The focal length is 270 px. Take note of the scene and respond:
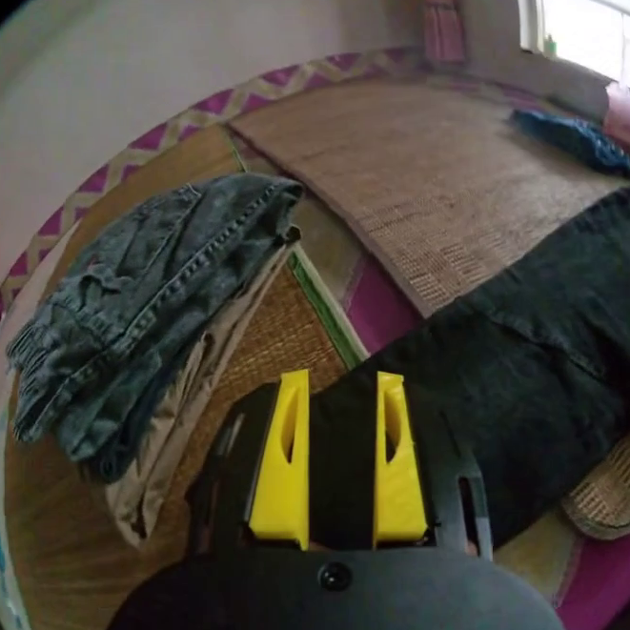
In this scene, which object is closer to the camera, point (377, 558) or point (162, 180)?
point (377, 558)

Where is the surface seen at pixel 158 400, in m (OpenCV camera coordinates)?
(-0.191, 0.094, 0.287)

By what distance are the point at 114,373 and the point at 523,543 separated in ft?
1.509

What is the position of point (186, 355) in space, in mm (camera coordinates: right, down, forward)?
(-160, 45, 315)

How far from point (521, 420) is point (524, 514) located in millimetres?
95

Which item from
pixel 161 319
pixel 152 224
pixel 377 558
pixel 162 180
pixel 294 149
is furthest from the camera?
pixel 162 180

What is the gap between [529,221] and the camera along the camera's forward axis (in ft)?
1.245

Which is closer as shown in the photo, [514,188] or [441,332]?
[441,332]

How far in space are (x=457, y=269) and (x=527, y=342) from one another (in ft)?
0.464

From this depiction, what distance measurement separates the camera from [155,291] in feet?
0.884

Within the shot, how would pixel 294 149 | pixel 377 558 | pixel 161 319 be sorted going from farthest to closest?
pixel 294 149
pixel 161 319
pixel 377 558

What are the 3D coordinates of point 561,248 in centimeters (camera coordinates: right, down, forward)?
(39.5, -13.5, 32.6)

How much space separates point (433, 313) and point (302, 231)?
0.275 m

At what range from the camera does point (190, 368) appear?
12.45 inches

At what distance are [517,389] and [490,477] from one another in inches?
3.94

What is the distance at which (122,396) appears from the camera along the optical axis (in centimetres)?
24.9

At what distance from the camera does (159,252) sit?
0.314 meters

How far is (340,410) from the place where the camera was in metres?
0.257

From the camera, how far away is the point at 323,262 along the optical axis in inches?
16.53

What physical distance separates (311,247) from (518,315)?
0.324 metres

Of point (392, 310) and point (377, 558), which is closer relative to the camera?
point (377, 558)

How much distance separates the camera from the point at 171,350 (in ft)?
0.958

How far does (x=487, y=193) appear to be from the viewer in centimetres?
44.5
